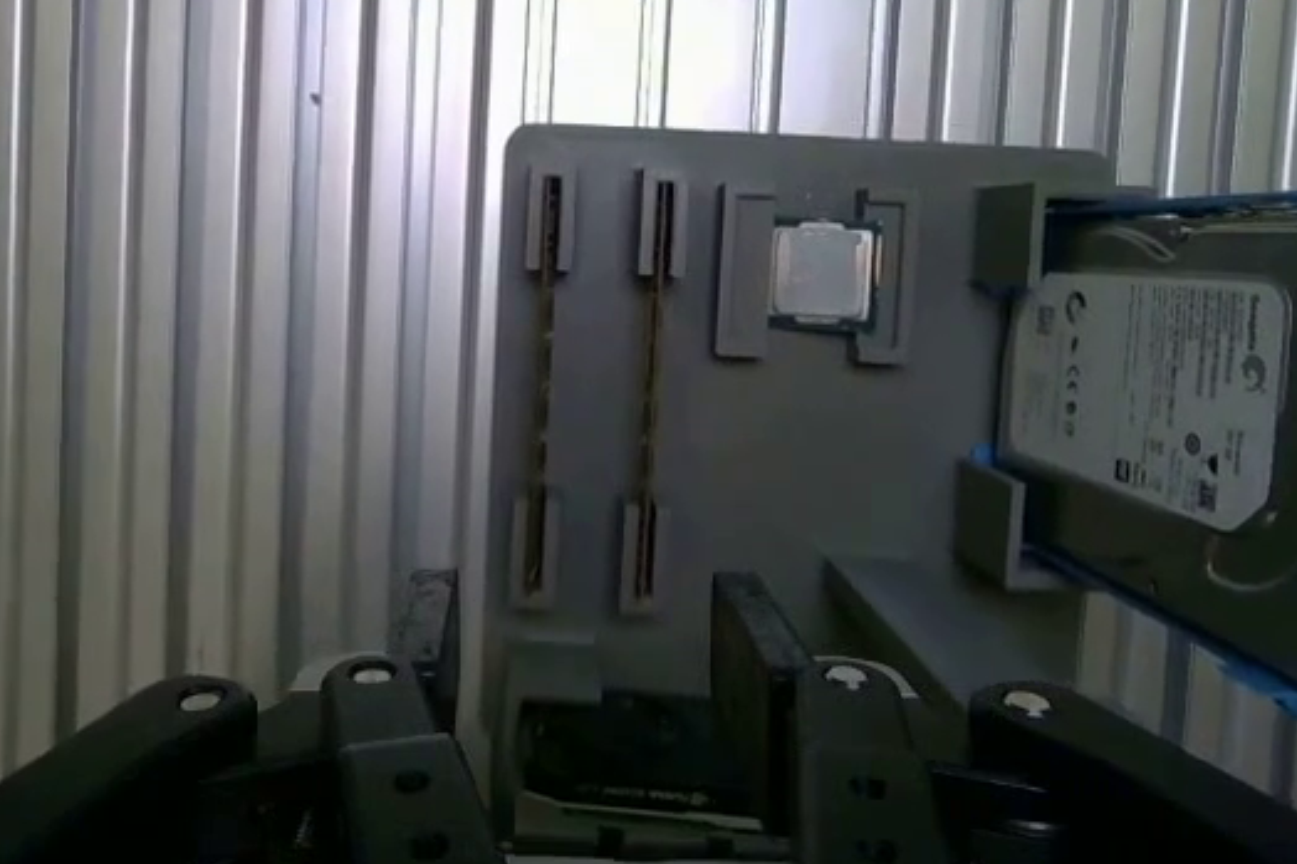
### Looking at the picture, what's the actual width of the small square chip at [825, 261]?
1.3 in

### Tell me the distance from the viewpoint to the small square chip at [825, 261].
12.7 in

